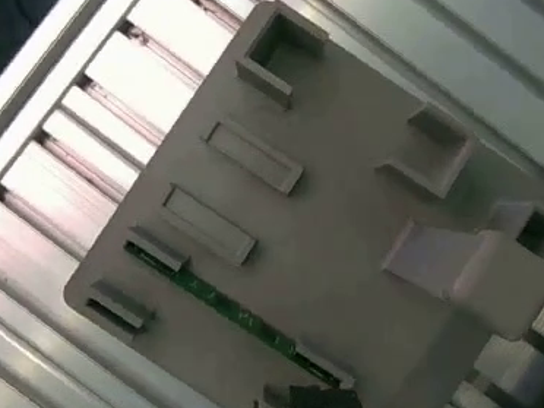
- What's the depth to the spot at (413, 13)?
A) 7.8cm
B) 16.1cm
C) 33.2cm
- C
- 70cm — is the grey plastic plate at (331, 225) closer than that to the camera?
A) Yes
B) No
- A
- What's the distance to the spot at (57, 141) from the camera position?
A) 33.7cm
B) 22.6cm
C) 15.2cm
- A
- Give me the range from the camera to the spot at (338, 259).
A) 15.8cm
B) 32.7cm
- B
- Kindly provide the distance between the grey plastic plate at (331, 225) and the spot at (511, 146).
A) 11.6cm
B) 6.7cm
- A
